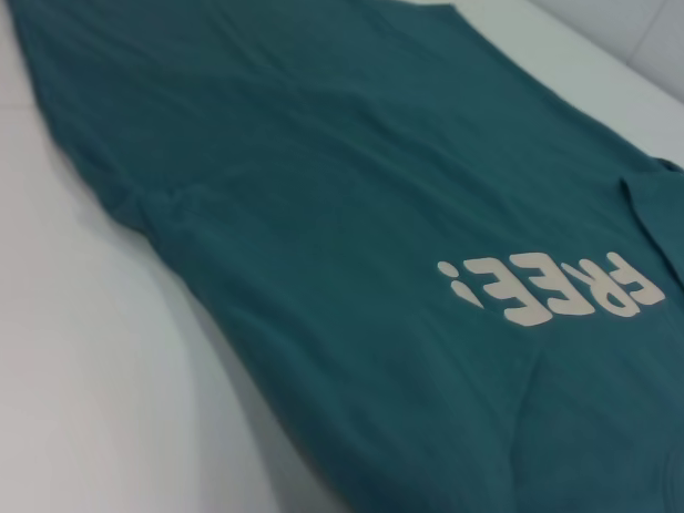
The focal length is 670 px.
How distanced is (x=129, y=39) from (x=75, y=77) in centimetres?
8.3

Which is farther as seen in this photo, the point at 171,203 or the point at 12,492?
the point at 171,203

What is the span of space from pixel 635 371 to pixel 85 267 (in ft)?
0.931

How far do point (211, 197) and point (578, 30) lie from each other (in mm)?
892

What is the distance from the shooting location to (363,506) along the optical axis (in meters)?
0.242

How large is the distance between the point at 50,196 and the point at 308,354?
0.472 feet

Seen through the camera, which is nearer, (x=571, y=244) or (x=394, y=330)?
(x=394, y=330)

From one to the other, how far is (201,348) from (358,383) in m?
0.067

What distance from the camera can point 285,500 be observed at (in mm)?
233

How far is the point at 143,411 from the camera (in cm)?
24.1

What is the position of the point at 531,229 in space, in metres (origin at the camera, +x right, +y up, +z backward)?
(0.129, 0.018, -0.462)

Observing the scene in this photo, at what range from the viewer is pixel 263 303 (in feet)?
0.988

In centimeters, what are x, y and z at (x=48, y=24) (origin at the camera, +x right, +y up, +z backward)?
(-19.6, 15.5, -45.6)

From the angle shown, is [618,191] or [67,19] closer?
[67,19]

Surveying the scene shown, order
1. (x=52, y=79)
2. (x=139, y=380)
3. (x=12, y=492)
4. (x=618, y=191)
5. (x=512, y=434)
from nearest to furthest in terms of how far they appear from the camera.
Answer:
(x=12, y=492)
(x=139, y=380)
(x=512, y=434)
(x=52, y=79)
(x=618, y=191)

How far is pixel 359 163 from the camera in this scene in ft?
1.489

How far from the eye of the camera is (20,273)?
0.895 feet

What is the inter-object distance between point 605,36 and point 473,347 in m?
0.862

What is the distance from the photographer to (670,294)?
45.4 centimetres

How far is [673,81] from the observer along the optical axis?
37.93 inches

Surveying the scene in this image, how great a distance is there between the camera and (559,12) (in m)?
1.093

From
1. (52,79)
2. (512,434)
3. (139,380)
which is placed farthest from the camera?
(52,79)

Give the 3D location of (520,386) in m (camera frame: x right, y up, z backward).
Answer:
(0.085, -0.062, -0.324)
